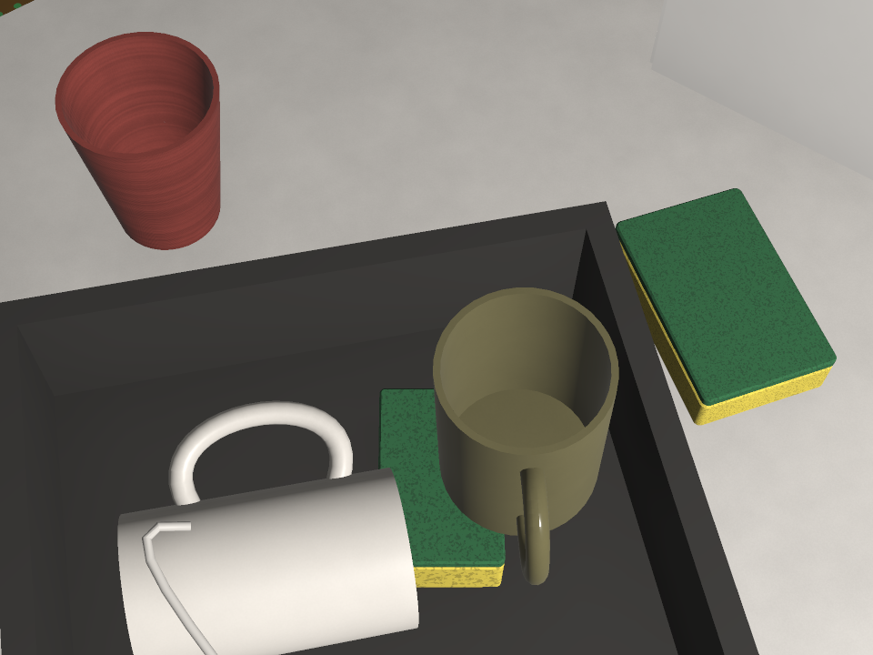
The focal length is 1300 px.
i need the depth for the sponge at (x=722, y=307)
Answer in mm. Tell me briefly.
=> The camera is 666 millimetres from the sponge at (x=722, y=307).
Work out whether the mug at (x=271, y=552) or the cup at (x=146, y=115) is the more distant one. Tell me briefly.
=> The cup is farther.
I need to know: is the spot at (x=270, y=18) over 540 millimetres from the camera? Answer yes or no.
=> yes
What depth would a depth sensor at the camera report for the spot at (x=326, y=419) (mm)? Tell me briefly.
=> 551 millimetres or so.
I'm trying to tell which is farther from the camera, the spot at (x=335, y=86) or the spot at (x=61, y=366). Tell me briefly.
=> I'd go with the spot at (x=335, y=86).
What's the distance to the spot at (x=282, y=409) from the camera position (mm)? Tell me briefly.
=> Roughly 549 millimetres from the viewpoint.
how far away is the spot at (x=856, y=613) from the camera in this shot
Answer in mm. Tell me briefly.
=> It's roughly 616 millimetres from the lens.
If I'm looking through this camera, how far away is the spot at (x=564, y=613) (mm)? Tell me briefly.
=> Depth: 611 millimetres.
